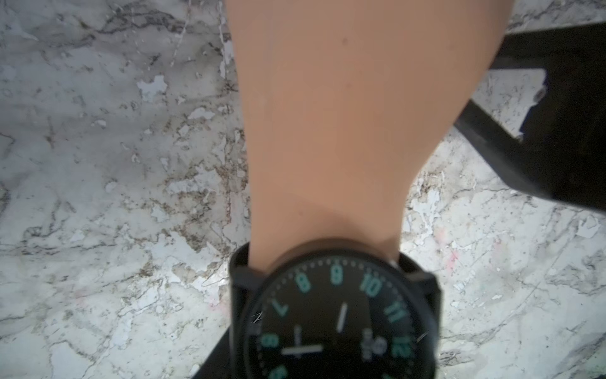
The distance between the lens and the watch at (334, 315) is 5.4 centimeters.
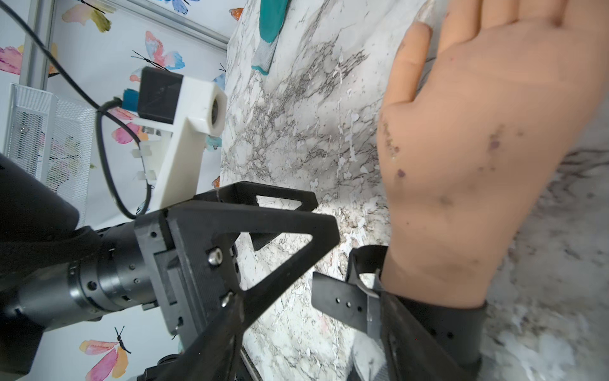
The distance between the lens and the buckle at (374, 312) is 10.5 centimeters.
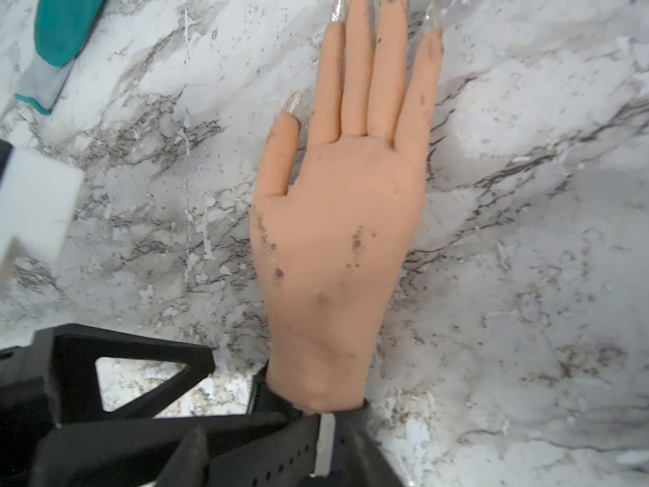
The distance between the lens and the spot at (148, 67) is 26.9 centimeters.
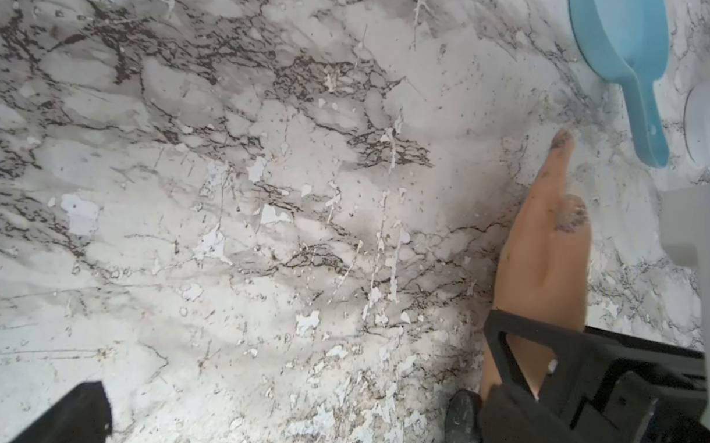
The distance between the lens and the spot at (394, 61) is 24.9 centimeters.
